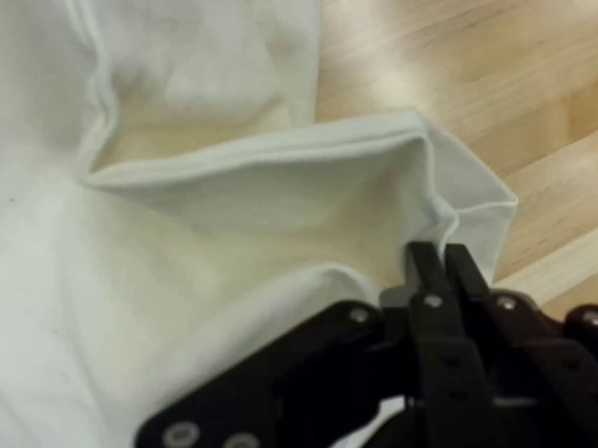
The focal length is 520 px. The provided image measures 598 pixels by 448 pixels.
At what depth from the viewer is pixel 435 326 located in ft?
0.369

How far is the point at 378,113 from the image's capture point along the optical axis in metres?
0.238

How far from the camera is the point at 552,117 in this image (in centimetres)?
26.1

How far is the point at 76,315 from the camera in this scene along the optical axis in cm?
21.5

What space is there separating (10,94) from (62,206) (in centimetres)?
4.4

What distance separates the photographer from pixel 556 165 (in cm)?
26.7

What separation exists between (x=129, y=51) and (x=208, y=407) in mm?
156

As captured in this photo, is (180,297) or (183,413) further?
(180,297)

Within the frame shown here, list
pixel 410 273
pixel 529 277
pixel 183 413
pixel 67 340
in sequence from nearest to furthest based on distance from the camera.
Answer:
1. pixel 183 413
2. pixel 410 273
3. pixel 67 340
4. pixel 529 277

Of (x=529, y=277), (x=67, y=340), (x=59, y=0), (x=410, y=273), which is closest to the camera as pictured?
(x=410, y=273)

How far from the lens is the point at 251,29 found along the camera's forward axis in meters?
0.213

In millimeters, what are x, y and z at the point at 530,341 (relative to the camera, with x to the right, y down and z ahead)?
(46, 24, 100)

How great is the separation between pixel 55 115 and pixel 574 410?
199 millimetres

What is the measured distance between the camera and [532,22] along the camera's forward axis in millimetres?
248

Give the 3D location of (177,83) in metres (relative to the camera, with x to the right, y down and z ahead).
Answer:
(-0.048, -0.056, 0.210)

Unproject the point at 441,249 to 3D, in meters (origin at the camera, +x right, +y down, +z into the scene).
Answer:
(0.045, 0.008, 0.162)

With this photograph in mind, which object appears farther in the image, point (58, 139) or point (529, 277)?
point (529, 277)

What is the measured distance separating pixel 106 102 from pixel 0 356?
0.350 ft

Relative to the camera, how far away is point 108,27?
199 millimetres

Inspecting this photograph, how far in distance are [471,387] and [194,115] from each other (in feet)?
0.540

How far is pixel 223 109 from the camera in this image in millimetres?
216

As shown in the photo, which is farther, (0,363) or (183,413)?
(0,363)

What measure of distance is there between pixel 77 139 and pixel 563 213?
241mm
